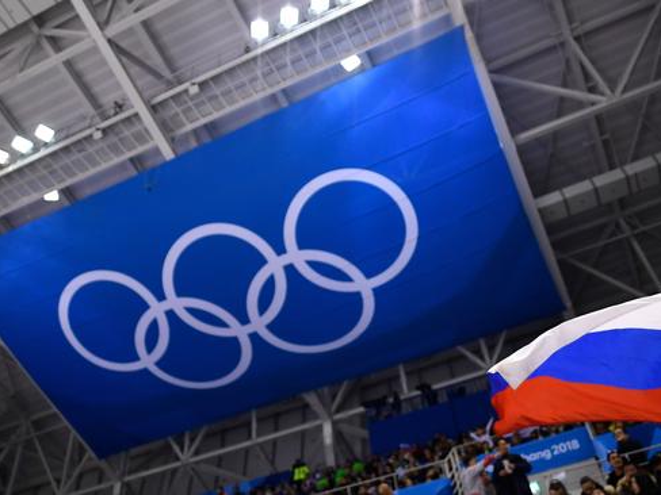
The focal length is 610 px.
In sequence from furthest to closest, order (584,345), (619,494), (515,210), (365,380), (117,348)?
(365,380) → (117,348) → (515,210) → (619,494) → (584,345)

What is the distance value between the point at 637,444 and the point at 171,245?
11.6 m

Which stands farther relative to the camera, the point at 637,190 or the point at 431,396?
the point at 431,396

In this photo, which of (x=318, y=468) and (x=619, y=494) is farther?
(x=318, y=468)

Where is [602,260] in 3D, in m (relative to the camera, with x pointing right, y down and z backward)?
(8.68, 0.41, -18.83)

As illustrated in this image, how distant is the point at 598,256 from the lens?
60.5ft

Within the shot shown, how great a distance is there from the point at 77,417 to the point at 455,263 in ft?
42.2

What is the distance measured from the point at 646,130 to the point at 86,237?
50.9 feet

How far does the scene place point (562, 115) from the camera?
16.4m

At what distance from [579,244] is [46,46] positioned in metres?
15.9

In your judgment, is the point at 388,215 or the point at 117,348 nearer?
the point at 388,215

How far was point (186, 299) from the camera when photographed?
1662 centimetres

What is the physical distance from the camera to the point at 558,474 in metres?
11.0

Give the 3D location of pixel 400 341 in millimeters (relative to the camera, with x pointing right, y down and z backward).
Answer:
(1940, 2610, -16702)

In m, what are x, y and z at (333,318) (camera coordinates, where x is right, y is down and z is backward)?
(0.10, 1.92, -16.39)

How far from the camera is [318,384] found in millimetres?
17863

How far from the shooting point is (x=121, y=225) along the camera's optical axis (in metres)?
15.9

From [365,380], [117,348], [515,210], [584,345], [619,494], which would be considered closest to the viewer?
[584,345]

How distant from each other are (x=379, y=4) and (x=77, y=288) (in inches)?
428

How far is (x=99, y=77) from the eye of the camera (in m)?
16.7

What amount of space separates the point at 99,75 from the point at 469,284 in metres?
11.3

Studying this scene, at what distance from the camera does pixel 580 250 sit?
17829 mm

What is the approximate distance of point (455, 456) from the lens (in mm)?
11323
